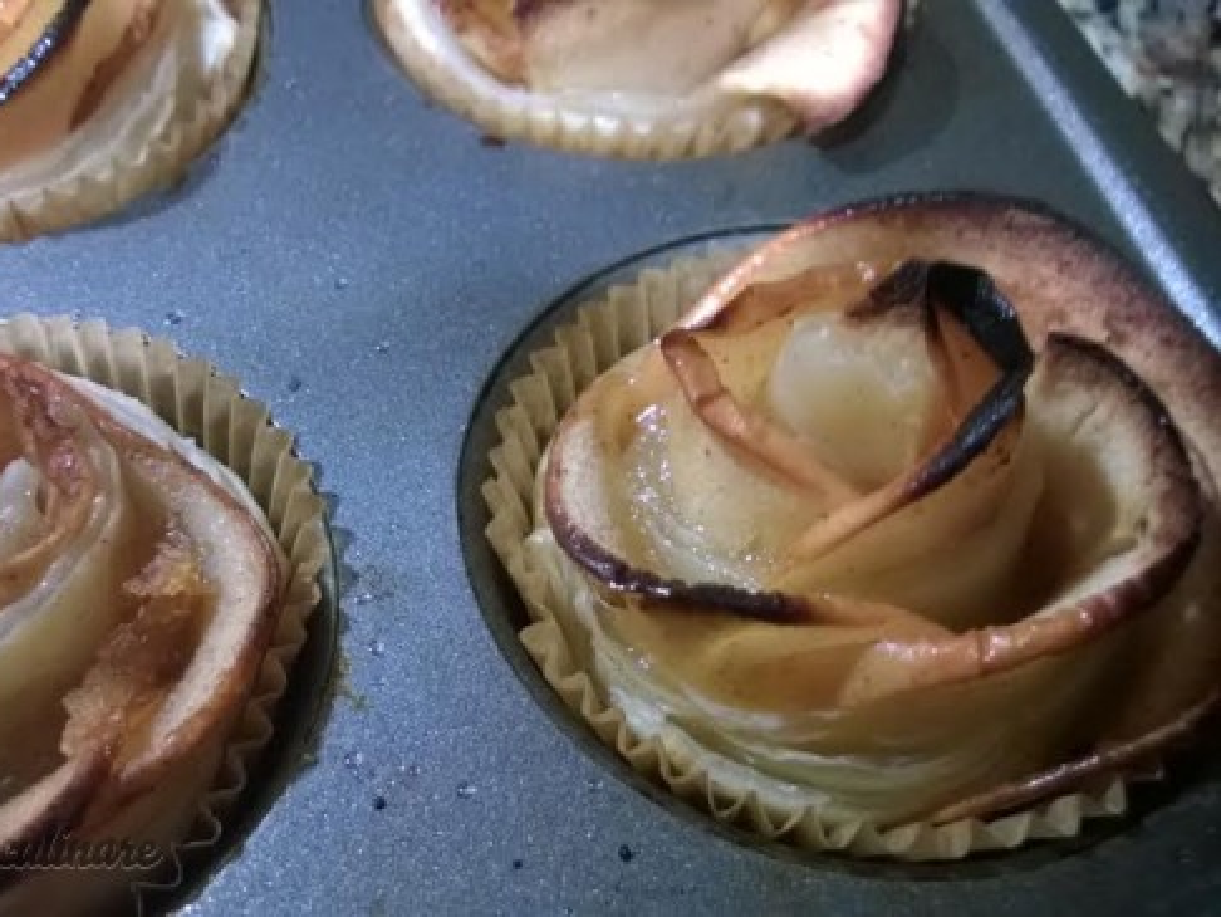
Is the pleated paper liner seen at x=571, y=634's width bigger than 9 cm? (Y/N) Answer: N
